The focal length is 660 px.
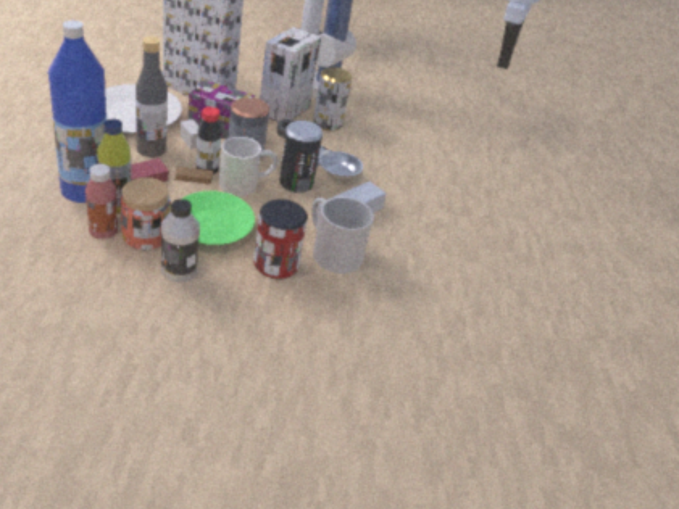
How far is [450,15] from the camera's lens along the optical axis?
203.5cm

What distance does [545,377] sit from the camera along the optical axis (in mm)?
1008

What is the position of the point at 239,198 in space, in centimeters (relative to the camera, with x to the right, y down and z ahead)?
(-17.7, -9.9, 115.3)

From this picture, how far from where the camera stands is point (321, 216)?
3.443 ft

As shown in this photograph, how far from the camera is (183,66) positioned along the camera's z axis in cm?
138.8

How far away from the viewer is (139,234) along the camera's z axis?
1017 millimetres

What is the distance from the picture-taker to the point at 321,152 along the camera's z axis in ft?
4.42

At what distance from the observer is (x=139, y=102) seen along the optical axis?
3.810 ft

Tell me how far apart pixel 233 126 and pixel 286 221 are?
1.087 ft

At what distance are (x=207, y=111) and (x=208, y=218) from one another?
0.640 ft

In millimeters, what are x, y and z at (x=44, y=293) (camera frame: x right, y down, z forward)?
(-436, 59, 941)

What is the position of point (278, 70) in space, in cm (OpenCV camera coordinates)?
(-12.6, -38.0, 133.4)

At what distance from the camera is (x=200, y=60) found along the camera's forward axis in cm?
134.8

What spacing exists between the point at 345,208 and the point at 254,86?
559 millimetres

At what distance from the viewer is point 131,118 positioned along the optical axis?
1321 millimetres
